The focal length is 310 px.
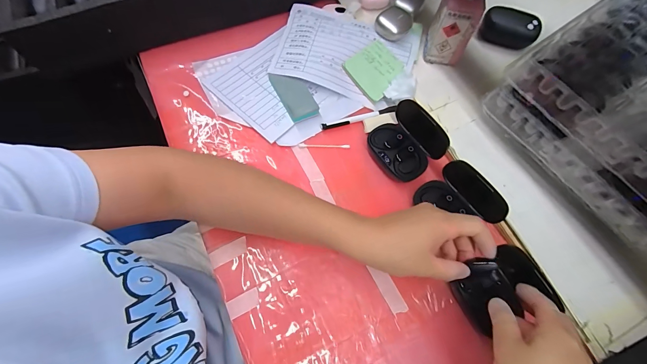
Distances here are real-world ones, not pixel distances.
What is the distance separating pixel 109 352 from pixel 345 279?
0.765 ft

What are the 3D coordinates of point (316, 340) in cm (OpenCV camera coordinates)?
(-0.8, 17.3, 33.3)

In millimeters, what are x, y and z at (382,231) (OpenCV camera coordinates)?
(57, 48, 293)

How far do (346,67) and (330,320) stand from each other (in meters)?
0.35

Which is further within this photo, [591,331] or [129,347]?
[591,331]

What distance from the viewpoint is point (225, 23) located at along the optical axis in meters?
0.49

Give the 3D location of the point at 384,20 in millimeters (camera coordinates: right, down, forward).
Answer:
(94, -249, 472)

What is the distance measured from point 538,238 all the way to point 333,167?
281 millimetres

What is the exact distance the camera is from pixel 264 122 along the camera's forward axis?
1.407 ft

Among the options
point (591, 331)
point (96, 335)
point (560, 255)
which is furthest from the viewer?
point (560, 255)

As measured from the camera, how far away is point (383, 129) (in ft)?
1.39

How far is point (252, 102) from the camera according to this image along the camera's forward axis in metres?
0.45

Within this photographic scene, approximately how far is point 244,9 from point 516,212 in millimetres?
503

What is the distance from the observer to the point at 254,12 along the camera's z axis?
503 mm

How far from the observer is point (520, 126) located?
0.40 meters

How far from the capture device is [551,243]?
39.2 cm

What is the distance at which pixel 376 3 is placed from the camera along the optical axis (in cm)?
51.7

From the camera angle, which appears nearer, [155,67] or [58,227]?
[58,227]

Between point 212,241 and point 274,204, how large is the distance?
11.3 centimetres

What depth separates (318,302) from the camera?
0.35 metres

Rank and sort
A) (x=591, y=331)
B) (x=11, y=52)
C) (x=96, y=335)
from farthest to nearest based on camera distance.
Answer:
1. (x=11, y=52)
2. (x=591, y=331)
3. (x=96, y=335)

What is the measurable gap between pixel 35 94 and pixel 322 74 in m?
0.63

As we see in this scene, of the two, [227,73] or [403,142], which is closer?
[403,142]
